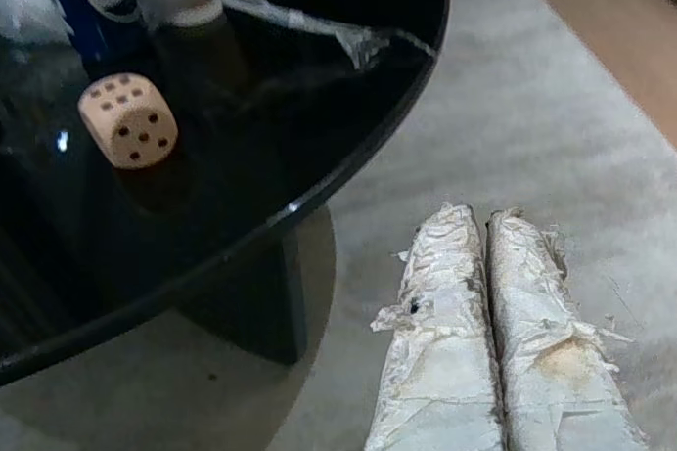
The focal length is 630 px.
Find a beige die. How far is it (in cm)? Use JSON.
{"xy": [128, 120], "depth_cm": 43.4}
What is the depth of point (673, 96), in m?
1.22
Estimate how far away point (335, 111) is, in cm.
50.0
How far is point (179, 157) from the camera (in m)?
0.47
